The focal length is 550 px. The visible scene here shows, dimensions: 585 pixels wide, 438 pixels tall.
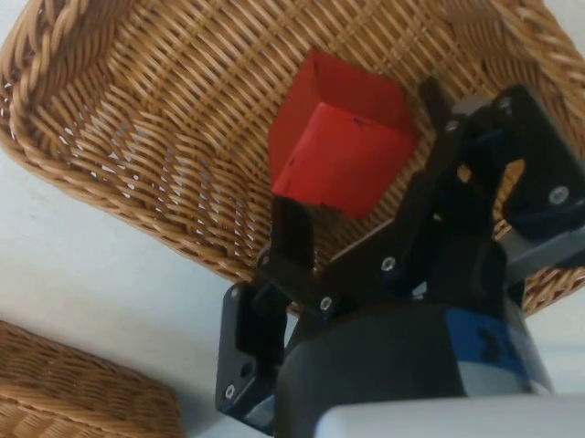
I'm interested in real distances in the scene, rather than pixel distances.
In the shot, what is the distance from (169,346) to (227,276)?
0.181 meters

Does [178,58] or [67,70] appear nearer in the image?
[67,70]

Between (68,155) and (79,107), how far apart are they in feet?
0.076

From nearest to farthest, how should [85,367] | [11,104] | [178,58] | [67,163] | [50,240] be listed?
[11,104]
[67,163]
[178,58]
[50,240]
[85,367]

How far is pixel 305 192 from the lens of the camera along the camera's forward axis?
254 mm

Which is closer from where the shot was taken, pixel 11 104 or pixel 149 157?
pixel 11 104

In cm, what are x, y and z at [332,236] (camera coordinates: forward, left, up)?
(32.9, -2.2, -0.5)

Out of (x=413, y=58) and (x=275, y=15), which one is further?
(x=413, y=58)

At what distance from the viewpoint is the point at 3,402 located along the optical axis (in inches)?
14.32

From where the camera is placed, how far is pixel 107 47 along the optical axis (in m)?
0.252

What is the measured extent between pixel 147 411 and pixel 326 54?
31.3cm

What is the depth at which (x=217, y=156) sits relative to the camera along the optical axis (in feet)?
0.979

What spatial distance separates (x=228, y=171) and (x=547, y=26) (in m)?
0.167

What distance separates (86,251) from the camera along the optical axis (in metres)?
0.367

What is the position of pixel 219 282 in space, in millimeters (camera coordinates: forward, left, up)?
(395, 53, -38)

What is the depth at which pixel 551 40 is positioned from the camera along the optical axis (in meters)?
0.216

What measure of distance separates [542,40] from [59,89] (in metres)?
0.197

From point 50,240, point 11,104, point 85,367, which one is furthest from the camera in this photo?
point 85,367

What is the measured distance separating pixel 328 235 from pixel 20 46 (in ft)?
0.615

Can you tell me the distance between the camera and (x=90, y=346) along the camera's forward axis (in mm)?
440

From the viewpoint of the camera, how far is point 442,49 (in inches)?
10.60

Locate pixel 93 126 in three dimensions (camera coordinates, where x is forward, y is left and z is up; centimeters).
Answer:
(25.5, 9.1, 4.7)

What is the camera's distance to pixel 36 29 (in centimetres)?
19.7
